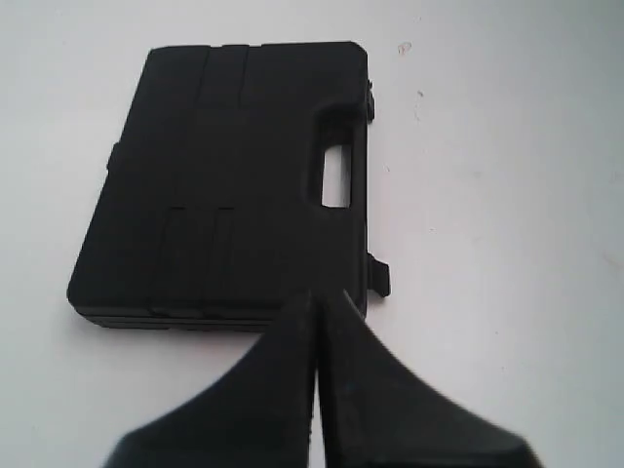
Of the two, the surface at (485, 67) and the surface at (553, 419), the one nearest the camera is the surface at (553, 419).
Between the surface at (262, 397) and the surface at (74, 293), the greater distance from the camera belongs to the surface at (74, 293).
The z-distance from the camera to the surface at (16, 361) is 375 mm.
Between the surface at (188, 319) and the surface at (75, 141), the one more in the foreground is the surface at (188, 319).
